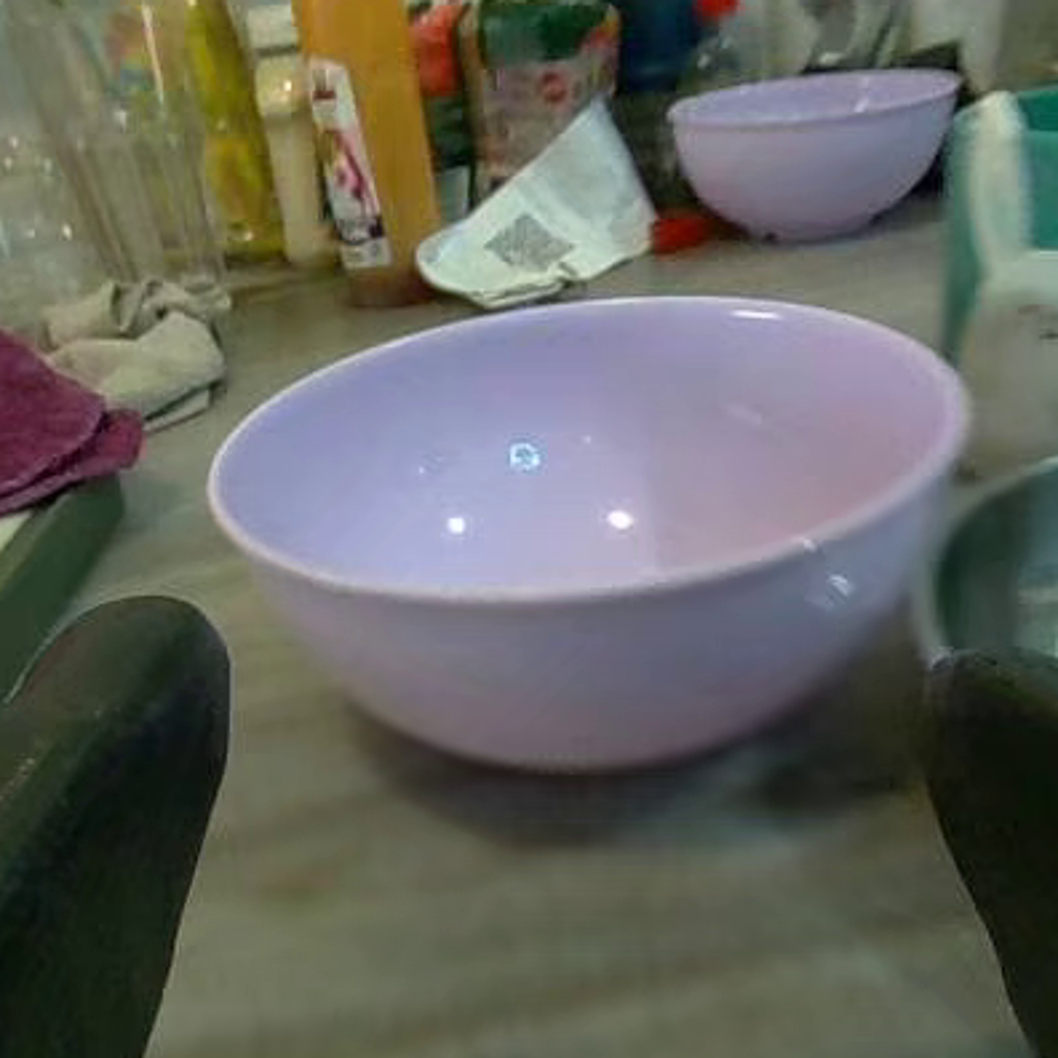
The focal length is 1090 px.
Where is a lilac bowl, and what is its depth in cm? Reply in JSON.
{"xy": [591, 535], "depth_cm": 26.8}
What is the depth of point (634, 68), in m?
0.624
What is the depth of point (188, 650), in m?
0.090
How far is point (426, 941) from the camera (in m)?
0.190
